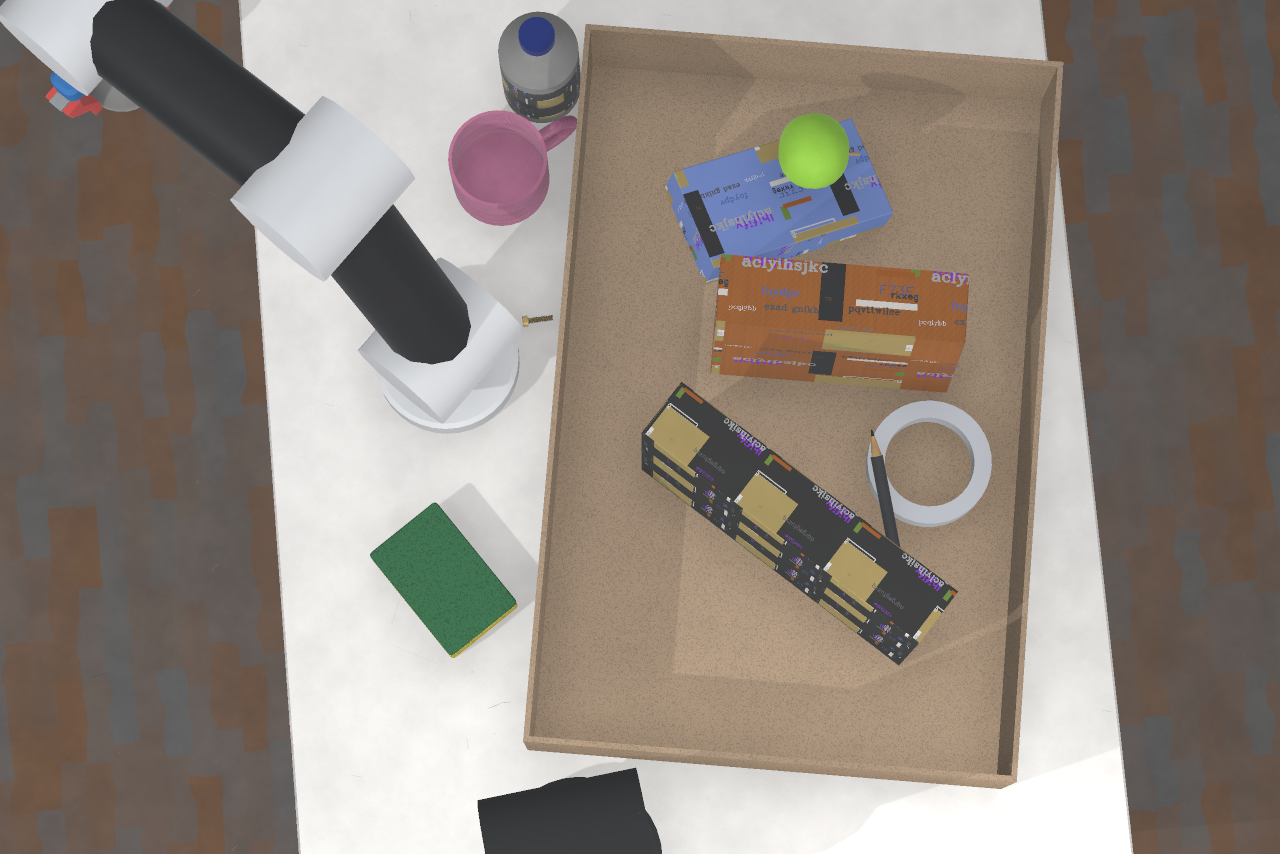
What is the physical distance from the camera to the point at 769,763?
2.766m

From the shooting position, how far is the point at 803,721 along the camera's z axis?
9.391 feet

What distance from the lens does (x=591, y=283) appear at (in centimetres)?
292.0

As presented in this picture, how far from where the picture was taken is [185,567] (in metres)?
3.546

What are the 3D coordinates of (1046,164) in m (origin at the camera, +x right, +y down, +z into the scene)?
(0.342, -0.221, 2.855)

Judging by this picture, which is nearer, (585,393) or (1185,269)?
(585,393)

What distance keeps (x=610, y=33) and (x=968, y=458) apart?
1.550ft

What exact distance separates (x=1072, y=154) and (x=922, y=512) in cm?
86.1

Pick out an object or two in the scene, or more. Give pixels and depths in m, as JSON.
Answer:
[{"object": "pen", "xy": [883, 492], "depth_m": 2.855}, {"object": "sponge", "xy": [444, 580], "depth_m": 2.850}]

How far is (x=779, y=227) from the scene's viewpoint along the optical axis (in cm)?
285.7

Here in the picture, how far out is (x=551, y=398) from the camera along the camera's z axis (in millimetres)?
2908

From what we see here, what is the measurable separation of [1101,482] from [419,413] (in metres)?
0.965

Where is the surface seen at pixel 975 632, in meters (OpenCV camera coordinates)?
(0.284, 0.174, 2.874)

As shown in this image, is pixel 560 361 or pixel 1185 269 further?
pixel 1185 269

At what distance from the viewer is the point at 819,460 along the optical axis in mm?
2896

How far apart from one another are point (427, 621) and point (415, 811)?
16.1 centimetres

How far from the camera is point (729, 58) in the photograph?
2.889 metres

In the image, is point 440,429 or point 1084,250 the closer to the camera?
point 440,429
